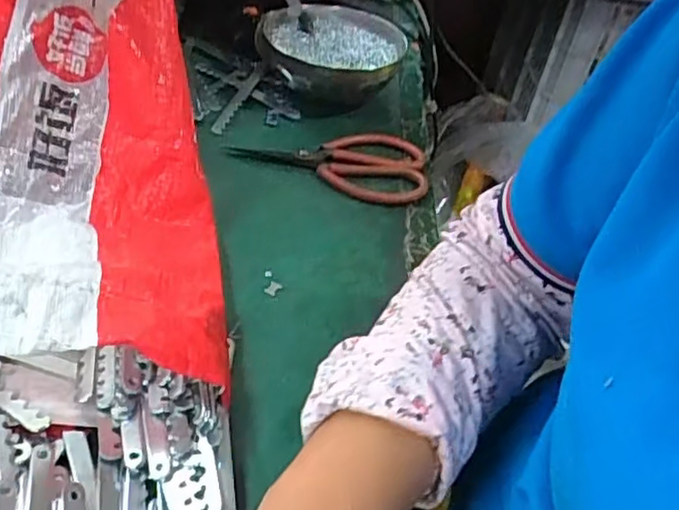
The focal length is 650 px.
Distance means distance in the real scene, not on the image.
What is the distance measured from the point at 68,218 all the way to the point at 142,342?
0.130 m

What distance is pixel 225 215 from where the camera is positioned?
0.527m

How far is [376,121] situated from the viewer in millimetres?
722

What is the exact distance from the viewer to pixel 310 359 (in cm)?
44.9

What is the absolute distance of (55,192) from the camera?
0.443 meters

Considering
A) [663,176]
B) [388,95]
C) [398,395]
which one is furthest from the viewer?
[388,95]

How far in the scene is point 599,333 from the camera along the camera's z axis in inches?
10.16

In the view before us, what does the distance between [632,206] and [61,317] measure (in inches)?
11.28

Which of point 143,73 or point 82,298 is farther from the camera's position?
point 143,73

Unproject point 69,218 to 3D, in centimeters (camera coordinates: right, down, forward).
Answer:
(-18.4, -2.5, 43.4)

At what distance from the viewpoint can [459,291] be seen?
1.180ft

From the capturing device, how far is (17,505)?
0.322 m

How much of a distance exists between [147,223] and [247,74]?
0.855ft

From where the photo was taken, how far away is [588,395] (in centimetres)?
25.2

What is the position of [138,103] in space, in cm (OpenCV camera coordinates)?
(-14.4, -10.9, 46.0)

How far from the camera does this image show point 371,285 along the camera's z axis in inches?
20.01

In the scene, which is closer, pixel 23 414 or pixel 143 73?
pixel 23 414

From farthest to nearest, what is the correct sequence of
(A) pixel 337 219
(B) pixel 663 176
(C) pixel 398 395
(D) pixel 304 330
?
(A) pixel 337 219 > (D) pixel 304 330 > (C) pixel 398 395 > (B) pixel 663 176

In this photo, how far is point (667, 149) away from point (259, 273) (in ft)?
1.024

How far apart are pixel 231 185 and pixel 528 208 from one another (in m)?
0.287

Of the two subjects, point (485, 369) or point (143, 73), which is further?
point (143, 73)

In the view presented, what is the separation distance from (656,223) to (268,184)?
36.8 cm

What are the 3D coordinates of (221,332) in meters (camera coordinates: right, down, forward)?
(-0.077, 0.050, 0.415)
